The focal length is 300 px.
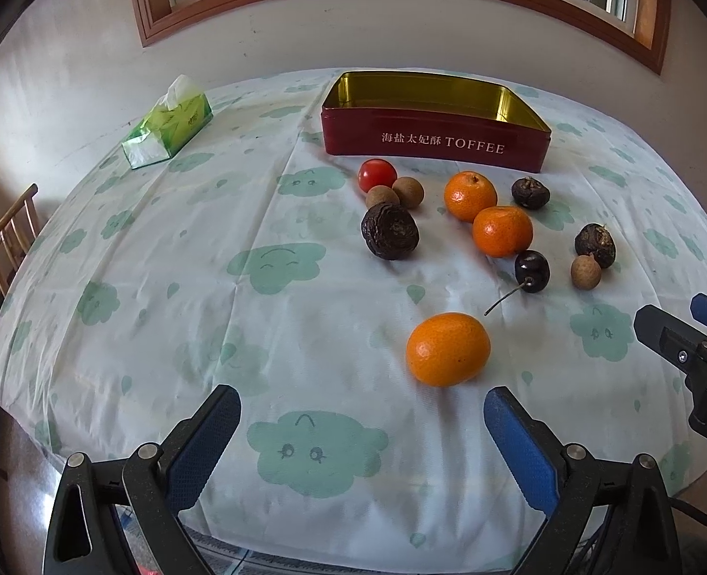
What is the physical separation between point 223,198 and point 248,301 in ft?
0.430

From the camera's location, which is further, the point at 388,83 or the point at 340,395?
the point at 388,83

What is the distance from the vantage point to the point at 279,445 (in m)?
0.130

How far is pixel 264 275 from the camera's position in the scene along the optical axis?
0.636 feet

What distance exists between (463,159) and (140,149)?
1.421 feet

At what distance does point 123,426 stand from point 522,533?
23.9 cm

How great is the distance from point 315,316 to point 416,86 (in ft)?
1.197

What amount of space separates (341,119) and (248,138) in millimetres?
153

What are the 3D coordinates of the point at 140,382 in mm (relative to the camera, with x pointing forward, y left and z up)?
(151, 141, -60)

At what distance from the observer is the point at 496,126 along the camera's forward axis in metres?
0.224

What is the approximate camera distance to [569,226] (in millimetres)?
210

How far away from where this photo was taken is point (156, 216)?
253 mm

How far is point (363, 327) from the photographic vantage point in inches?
6.56

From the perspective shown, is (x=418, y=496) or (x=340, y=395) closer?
(x=418, y=496)

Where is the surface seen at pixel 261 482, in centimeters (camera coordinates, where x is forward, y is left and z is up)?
(11.9, 4.7, -9.5)

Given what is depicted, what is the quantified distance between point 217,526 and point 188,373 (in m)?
0.092

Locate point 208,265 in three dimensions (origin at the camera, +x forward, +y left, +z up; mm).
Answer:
(204, 109, 18)

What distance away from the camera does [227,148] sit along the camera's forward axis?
320 millimetres

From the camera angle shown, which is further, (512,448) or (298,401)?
(298,401)

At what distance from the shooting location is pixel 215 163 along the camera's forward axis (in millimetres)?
299

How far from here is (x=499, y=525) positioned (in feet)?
0.314

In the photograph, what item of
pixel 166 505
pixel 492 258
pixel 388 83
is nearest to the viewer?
pixel 166 505

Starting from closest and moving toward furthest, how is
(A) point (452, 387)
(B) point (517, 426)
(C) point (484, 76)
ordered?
(B) point (517, 426) < (A) point (452, 387) < (C) point (484, 76)
